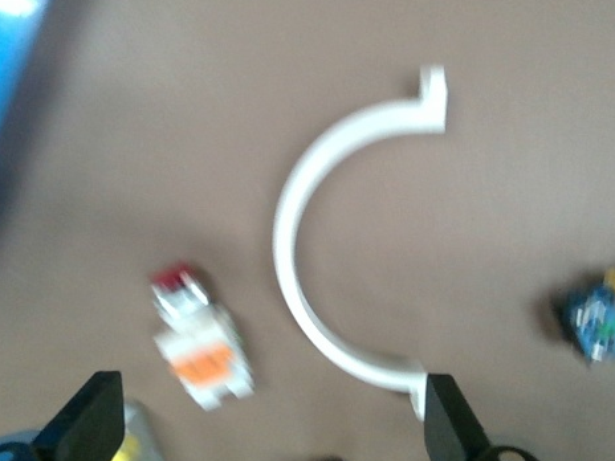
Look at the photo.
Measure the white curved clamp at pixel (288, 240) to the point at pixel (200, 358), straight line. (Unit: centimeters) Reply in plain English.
8.2 cm
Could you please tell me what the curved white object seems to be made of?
It seems to be made of smooth, rigid plastic.
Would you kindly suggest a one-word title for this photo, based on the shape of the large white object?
Arc
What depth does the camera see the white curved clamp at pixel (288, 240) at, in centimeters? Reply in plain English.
The white curved clamp at pixel (288, 240) sits about 28.3 cm away.
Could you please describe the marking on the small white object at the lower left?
It has an orange patch on its white surface.
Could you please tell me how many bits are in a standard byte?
Eight bits
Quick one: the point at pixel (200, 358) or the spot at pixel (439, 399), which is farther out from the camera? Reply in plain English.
I think the point at pixel (200, 358).
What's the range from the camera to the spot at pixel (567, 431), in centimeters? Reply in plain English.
Around 32.2 cm.
